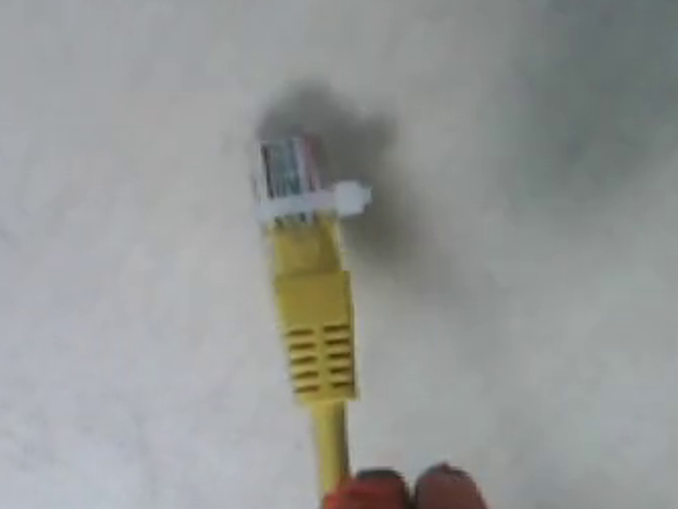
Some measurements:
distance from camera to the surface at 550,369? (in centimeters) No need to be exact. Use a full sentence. Looking through the camera, the surface at 550,369 is about 16 cm away.
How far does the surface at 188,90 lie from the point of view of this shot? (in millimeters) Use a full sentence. The z-distance from the camera to the surface at 188,90 is 152 mm.
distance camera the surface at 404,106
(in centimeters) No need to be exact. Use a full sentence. From the viewpoint of this photo, the surface at 404,106 is 15 cm away.
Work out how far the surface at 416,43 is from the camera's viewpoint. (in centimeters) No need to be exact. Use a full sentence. In camera coordinates, the surface at 416,43 has a depth of 15 cm.
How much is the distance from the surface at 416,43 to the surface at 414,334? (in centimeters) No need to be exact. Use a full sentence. The straight-line distance between the surface at 416,43 and the surface at 414,334 is 5 cm.
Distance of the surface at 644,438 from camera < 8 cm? No.
